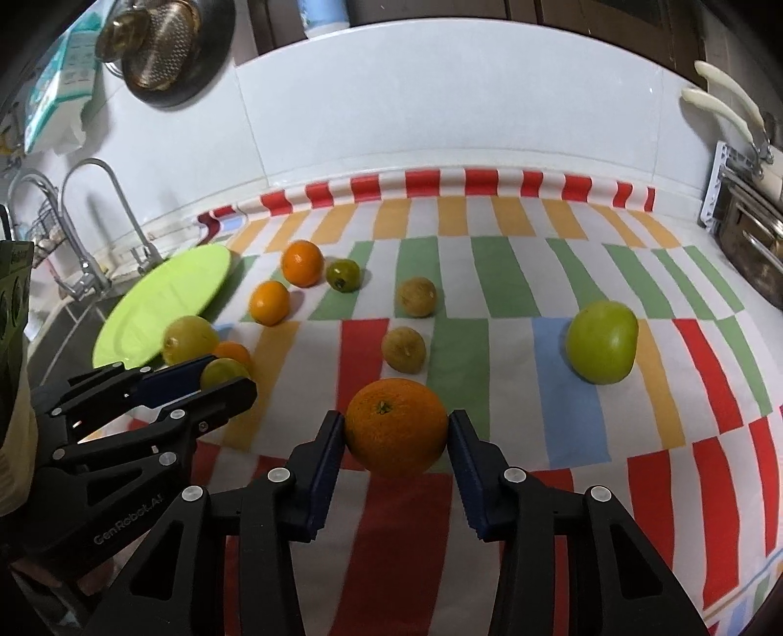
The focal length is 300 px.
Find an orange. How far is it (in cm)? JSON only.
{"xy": [395, 420], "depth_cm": 10.2}
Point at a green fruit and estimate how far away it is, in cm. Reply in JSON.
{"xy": [602, 334], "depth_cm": 13.5}
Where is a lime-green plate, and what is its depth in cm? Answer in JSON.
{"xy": [180, 288], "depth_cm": 30.2}
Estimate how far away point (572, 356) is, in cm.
15.8
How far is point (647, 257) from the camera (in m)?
0.235
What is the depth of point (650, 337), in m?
0.171
